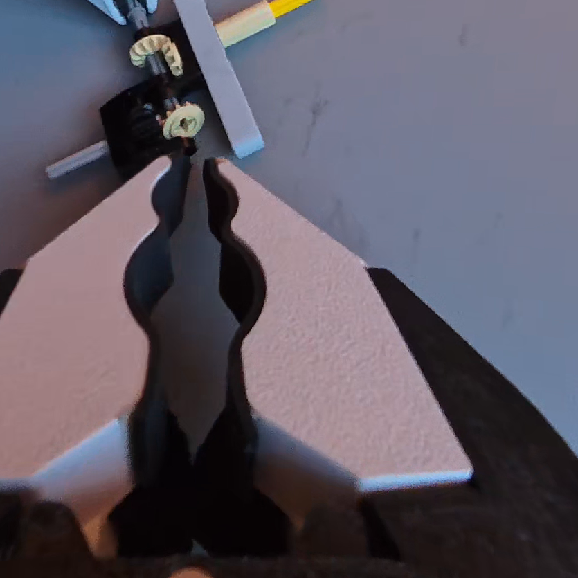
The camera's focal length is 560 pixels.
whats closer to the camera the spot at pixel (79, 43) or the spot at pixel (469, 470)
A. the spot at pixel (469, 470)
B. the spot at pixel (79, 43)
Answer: A
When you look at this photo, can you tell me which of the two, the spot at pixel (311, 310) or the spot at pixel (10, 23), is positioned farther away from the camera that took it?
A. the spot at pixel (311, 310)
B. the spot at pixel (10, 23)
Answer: B
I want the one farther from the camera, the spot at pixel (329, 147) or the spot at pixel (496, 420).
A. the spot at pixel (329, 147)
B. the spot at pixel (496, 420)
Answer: A
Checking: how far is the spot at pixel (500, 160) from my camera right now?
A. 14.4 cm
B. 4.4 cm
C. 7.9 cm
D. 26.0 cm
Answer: A
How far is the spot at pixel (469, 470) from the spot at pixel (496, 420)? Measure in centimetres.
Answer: 0.9 cm.
